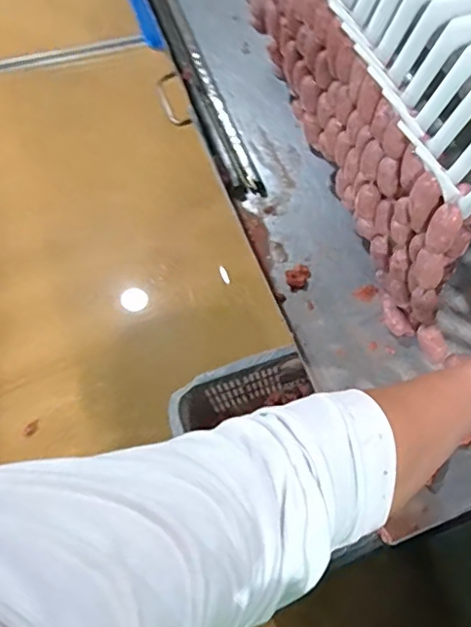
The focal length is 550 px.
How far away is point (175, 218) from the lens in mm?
1756

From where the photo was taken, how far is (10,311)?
1.671 metres

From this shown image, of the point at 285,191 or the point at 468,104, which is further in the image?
the point at 285,191

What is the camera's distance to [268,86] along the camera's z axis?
3.444 ft

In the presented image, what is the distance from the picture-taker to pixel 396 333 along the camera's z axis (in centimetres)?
78.5

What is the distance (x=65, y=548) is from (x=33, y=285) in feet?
5.198

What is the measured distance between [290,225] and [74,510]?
2.394ft

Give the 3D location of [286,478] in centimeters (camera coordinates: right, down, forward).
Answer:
(3.4, 9.7, 32.1)

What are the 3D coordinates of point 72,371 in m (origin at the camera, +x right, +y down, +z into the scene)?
(-0.411, 0.162, 1.639)

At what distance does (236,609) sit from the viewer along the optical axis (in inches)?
10.59

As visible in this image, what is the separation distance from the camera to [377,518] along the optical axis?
364mm

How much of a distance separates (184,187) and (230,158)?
0.853m

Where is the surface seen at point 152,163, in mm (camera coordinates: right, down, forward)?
(-232, -483, 1883)

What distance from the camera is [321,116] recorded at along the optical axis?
806 millimetres

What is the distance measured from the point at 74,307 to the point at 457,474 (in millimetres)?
1248

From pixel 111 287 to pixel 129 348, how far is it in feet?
0.622

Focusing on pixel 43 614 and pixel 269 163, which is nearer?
pixel 43 614

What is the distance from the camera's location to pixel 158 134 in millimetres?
1922

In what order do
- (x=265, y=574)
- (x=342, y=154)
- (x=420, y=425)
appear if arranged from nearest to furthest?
1. (x=265, y=574)
2. (x=420, y=425)
3. (x=342, y=154)

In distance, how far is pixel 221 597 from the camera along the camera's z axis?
25.6cm

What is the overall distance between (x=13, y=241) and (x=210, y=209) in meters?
0.567

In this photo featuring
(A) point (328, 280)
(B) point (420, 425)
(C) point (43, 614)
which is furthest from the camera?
(A) point (328, 280)
